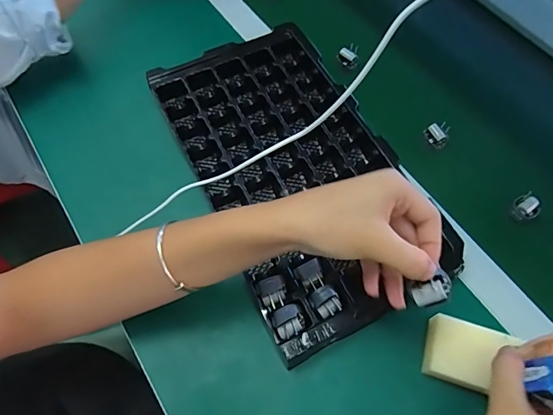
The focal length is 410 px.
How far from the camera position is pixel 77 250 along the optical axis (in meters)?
0.33

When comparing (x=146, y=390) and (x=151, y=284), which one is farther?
(x=146, y=390)

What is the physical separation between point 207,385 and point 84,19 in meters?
0.47

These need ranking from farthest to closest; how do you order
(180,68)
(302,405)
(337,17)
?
1. (337,17)
2. (180,68)
3. (302,405)

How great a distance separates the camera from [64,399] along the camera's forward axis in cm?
39.9

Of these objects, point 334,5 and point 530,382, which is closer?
point 530,382

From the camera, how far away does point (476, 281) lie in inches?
15.81

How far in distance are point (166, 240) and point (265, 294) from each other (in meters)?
0.11

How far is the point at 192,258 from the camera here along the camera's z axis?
305 mm

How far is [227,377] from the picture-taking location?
0.36 meters

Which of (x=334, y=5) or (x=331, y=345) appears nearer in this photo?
(x=331, y=345)

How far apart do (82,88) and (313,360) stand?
46.2cm

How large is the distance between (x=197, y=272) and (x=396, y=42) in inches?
23.49

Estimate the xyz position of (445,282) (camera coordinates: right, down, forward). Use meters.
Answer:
(0.119, 0.053, 0.289)

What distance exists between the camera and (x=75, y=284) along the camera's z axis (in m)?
0.31

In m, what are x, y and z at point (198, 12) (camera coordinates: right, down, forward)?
(-0.114, -0.286, 0.598)

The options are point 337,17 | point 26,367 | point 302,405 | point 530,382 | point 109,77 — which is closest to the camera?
point 530,382

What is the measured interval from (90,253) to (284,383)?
0.20m

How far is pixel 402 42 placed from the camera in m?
0.72

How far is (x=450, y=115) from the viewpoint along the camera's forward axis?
2.471ft

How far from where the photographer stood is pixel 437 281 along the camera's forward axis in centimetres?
29.0

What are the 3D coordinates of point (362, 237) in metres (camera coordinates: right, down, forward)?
(0.058, 0.020, 0.276)

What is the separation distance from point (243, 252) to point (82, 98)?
0.40 metres
